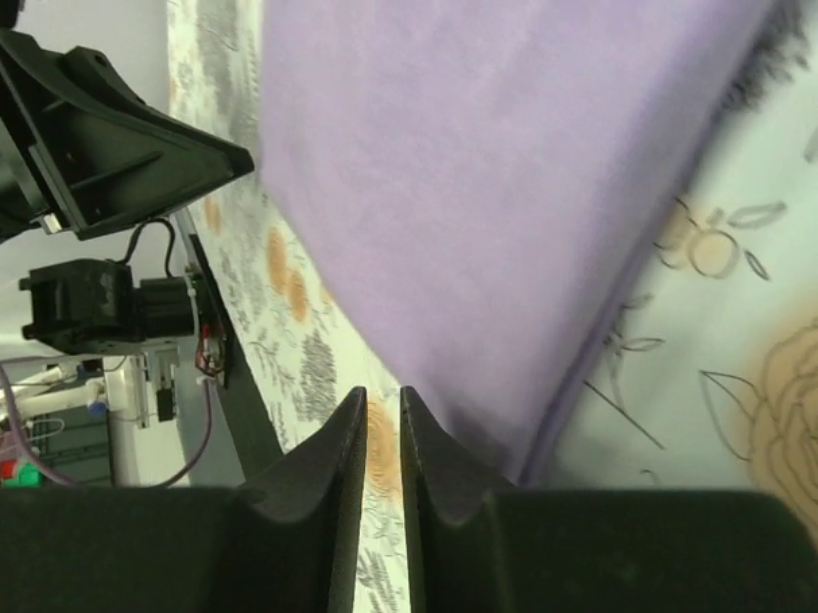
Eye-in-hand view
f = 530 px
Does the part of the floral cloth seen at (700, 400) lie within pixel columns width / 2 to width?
yes
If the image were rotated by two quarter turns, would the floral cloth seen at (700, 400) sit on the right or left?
left
